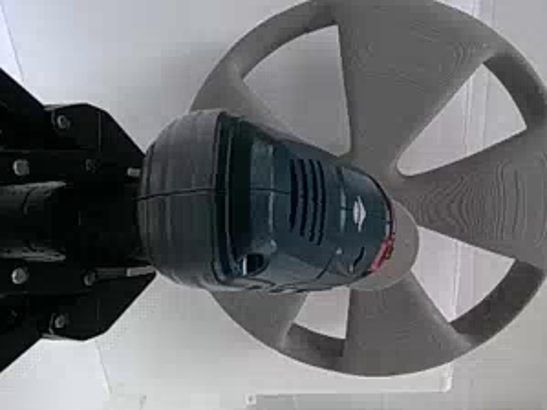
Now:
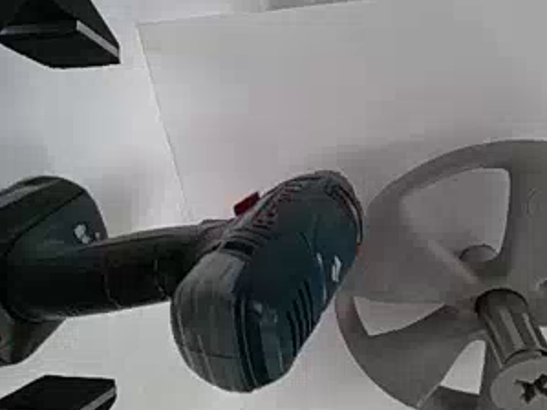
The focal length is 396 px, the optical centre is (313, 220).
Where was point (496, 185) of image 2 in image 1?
hidden
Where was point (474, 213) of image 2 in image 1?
[340, 122]
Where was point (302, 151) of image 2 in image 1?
[151, 48]
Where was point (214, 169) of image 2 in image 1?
[58, 71]
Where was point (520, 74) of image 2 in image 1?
out of view
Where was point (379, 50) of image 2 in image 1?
out of view
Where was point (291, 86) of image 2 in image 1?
out of view
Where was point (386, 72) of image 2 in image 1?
out of view
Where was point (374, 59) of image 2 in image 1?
out of view
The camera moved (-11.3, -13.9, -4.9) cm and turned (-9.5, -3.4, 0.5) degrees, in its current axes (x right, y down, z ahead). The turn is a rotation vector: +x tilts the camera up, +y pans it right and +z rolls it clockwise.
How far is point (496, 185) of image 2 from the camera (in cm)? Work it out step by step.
In image 1: hidden, so can't triangulate
Estimated depth ~ 37.0 cm
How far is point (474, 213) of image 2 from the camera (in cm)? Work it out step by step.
In image 1: (340, 122)
Lens distortion: small
Without the rotation = (340, 122) rotated by (9.5, 3.4, -0.5) degrees = (365, 47)
Disparity in y = 47 - 213 = -166 px
Pixels from centre = 47 - 220 = -173 px
Depth = (focal length * move down - pixels from centre * move ahead) / disparity = (396 * (-13.9) - (-173) * (-4.9)) / (-166) = (-5504.4 - 847.7) / (-166) = -6352.1 / (-166) = 38.3 cm
